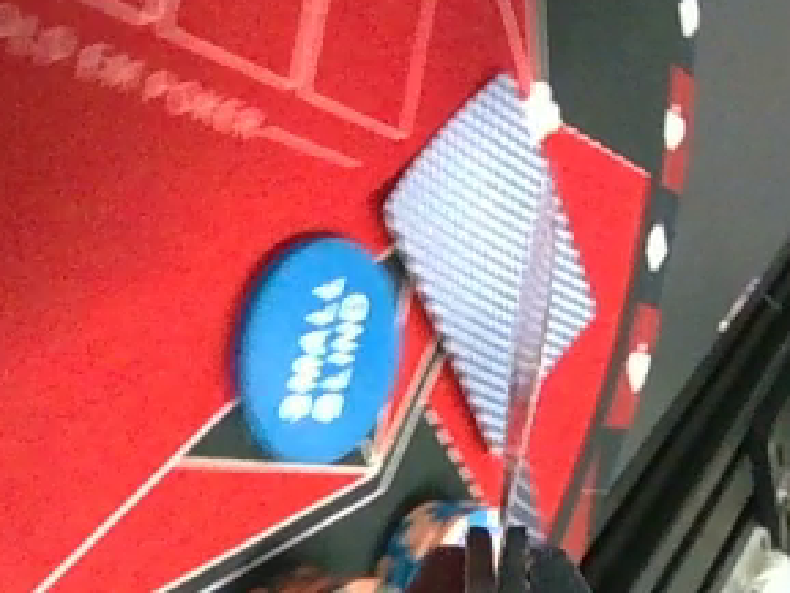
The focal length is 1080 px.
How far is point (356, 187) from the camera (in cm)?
23.9
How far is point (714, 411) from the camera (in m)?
0.43
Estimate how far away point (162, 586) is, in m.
0.20
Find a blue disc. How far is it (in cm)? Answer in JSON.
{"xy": [318, 337], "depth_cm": 22.6}
